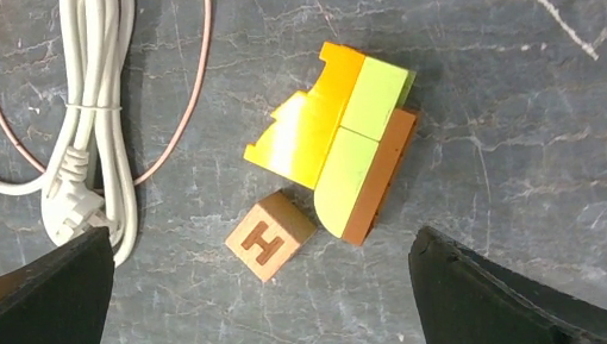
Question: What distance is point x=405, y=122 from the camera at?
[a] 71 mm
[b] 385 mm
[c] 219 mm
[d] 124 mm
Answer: c

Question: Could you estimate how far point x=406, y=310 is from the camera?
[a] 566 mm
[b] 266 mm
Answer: b

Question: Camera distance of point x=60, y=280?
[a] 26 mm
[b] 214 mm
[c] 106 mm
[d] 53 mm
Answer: c

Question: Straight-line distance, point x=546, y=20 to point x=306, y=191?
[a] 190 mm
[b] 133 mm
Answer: b

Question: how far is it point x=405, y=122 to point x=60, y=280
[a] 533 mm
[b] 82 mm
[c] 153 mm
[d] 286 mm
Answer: c

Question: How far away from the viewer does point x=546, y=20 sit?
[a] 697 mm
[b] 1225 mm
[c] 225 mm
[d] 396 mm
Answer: c

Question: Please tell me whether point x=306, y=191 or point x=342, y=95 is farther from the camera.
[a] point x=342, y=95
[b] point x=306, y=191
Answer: b

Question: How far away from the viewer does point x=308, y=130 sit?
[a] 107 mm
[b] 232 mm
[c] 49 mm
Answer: b

